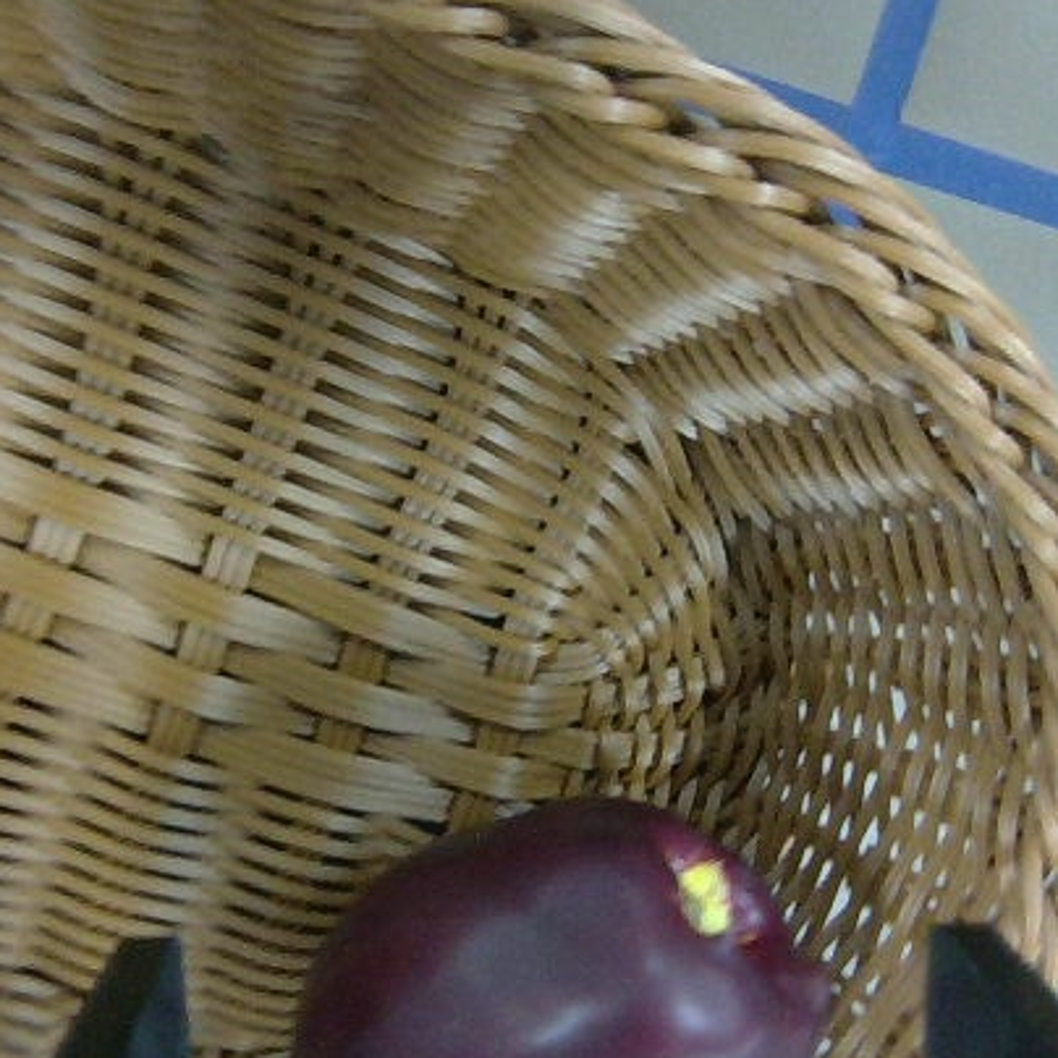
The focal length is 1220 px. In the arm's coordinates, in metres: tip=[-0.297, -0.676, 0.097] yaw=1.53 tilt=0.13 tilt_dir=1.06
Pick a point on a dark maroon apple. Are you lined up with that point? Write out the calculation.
Dark maroon apple: pixel (577, 975)
Where the gripper would land: (465, 730)
Offset right in the picture ≈ 0.010 m
Offset up in the picture ≈ -0.021 m
Picture right, in the arm's axes = (cos(yaw), sin(yaw)) = (cos(1.53), sin(1.53)) = (0.041, 0.999)
Picture up, in the arm's axes = (-sin(yaw), cos(yaw)) = (-0.999, 0.041)
Move = offset right × picture right + offset up × picture up = 0.010 × (0.041, 0.999) + (-0.021) × (-0.999, 0.041) = (0.021, 0.009) m
Target = tip + move = (-0.297, -0.676) + (0.021, 0.009) = (-0.276, -0.667) m
Length of the move = √(0.021² + 0.009²) = 0.023 m
Lined up (within 0.02 m)? 0.023 ≥ 0.02, so no
